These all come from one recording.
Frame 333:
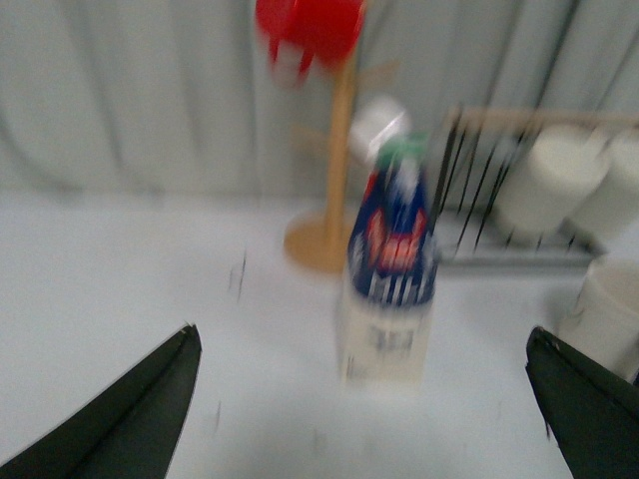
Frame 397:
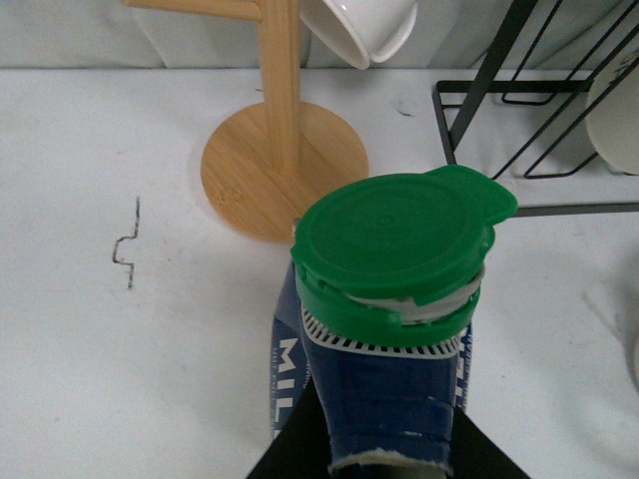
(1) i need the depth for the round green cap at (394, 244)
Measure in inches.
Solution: 2.5 inches.
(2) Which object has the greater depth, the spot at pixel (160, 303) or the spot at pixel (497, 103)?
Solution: The spot at pixel (497, 103).
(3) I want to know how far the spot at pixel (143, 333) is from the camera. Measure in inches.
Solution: 10.2 inches.
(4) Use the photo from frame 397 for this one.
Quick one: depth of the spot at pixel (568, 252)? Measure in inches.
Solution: 11.7 inches.
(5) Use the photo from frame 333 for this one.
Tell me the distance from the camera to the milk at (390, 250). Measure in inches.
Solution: 9.8 inches.
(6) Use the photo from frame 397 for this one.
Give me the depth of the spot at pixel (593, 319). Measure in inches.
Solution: 11.0 inches.
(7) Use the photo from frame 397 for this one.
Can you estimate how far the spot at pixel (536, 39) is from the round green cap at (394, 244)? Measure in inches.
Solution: 11.8 inches.
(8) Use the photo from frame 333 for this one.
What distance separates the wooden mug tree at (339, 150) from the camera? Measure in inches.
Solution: 16.9 inches.
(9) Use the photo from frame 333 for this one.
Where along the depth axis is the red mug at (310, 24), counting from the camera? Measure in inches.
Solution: 12.4 inches.
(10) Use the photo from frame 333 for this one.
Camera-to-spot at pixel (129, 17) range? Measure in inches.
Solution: 16.4 inches.
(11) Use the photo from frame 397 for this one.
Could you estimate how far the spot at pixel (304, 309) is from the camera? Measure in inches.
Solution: 2.8 inches.
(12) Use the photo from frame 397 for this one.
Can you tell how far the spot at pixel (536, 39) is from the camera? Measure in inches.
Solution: 11.1 inches.
